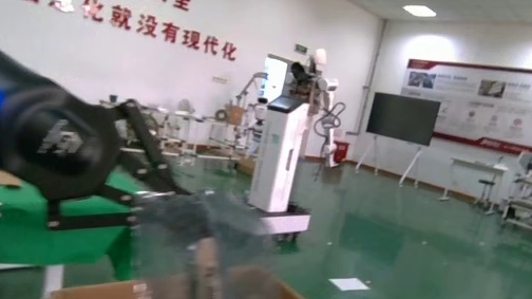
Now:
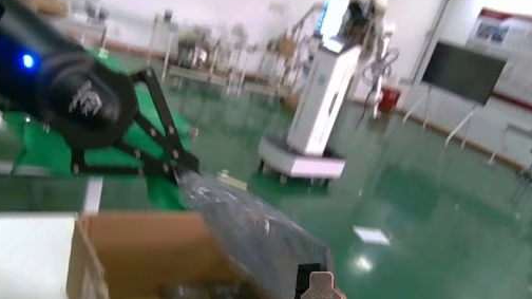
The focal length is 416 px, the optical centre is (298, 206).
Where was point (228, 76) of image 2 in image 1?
[180, 148]
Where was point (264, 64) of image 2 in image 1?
[214, 134]
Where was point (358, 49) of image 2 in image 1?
[306, 105]
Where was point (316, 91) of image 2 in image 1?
[271, 149]
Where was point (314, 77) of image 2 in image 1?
[267, 137]
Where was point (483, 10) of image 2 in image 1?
[410, 61]
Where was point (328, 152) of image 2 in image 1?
[292, 207]
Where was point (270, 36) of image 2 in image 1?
[216, 107]
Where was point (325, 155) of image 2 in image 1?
[289, 211]
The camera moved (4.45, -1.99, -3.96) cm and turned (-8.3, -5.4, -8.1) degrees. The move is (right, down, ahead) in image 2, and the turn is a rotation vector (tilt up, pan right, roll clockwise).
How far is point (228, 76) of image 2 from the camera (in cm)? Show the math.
Same point in image 1: (180, 148)
Lens distortion: small
Without the rotation = (180, 148) rotated by (8.3, 5.4, 8.1) degrees = (232, 73)
Parallax in x = 232 - 228 = 4 px, too small to triangulate
Estimated depth: about 637.4 cm
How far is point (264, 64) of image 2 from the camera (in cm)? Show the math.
Same point in image 1: (214, 134)
Lens distortion: small
Without the rotation = (214, 134) rotated by (8.3, 5.4, 8.1) degrees = (267, 63)
Parallax in x = 267 - 264 = 3 px, too small to triangulate
Estimated depth: about 684.7 cm
